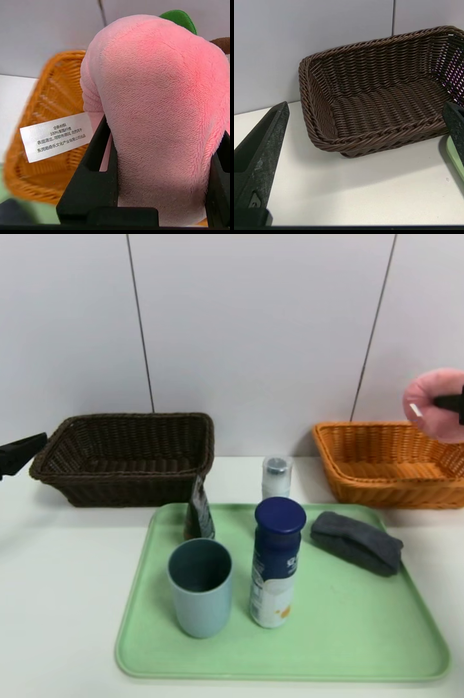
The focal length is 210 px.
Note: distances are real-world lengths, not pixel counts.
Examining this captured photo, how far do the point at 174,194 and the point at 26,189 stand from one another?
0.607ft

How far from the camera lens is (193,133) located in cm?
8.0

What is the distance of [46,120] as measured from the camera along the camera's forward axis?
0.921 ft

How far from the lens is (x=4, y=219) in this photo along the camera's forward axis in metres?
0.27

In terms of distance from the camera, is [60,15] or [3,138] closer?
[60,15]

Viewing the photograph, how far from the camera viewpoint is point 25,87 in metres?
0.41

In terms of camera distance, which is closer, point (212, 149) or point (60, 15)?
point (212, 149)

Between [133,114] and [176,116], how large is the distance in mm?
17

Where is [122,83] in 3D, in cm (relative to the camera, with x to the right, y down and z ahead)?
(0.3, -1.3, 8.4)

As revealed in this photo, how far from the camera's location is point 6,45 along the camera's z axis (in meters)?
0.34

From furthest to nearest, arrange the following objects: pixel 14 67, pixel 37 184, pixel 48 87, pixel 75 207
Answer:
1. pixel 14 67
2. pixel 48 87
3. pixel 37 184
4. pixel 75 207

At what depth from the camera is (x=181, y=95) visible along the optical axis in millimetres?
79

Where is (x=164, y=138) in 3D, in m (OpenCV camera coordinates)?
(0.020, 0.010, 0.082)

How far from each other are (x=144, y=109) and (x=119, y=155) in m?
0.02

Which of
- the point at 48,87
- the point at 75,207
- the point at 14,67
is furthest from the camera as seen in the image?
the point at 14,67

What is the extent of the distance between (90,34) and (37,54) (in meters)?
0.11

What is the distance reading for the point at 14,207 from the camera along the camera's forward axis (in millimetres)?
293

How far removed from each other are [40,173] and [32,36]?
7.49 inches

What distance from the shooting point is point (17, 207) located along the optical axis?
29.6 centimetres

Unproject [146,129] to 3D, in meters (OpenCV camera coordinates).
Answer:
(0.013, 0.006, 0.084)

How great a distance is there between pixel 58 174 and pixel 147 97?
22.2 centimetres

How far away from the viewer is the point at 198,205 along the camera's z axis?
0.09 m

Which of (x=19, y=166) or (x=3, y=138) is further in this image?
(x=3, y=138)
